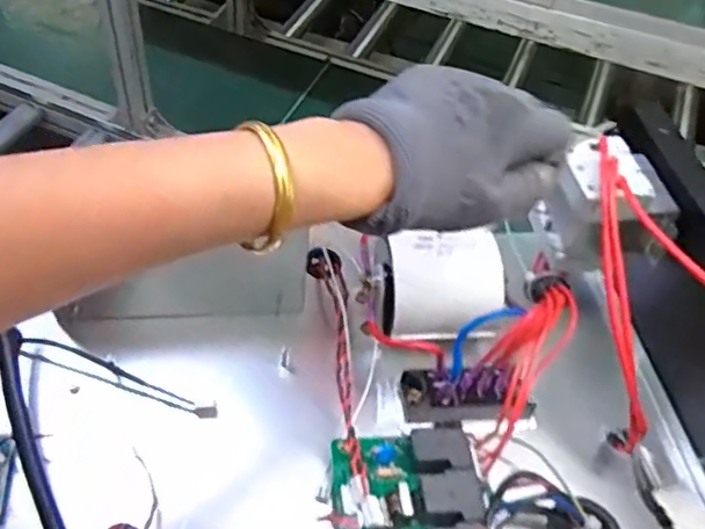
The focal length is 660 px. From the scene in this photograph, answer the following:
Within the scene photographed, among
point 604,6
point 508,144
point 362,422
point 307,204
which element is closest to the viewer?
point 307,204

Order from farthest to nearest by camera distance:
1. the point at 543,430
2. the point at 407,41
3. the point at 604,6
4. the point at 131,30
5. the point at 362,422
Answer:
the point at 407,41
the point at 131,30
the point at 604,6
the point at 543,430
the point at 362,422

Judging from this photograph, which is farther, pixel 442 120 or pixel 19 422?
pixel 19 422

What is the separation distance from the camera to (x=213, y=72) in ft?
5.037

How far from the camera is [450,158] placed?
12.08 inches

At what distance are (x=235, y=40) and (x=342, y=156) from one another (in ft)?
4.329

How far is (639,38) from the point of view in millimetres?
682

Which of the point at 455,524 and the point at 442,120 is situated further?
the point at 455,524

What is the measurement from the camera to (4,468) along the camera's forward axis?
0.399 m

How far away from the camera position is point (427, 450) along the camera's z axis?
405 millimetres

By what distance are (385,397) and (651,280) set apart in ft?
0.629

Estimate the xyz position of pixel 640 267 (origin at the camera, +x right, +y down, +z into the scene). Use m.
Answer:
(0.189, -0.001, 0.468)

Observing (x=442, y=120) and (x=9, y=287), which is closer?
(x=9, y=287)

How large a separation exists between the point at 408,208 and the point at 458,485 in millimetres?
176

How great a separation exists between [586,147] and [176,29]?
1.186 m

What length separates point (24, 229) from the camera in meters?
0.239

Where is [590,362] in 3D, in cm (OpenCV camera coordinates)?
(17.3, 7.0, 52.7)

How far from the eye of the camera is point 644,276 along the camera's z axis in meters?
0.469

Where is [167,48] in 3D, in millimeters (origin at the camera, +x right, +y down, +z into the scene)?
(-422, -493, 1427)

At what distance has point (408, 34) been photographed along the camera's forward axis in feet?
6.553

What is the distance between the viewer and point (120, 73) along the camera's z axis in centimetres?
98.6

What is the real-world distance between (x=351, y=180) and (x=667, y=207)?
0.249 m
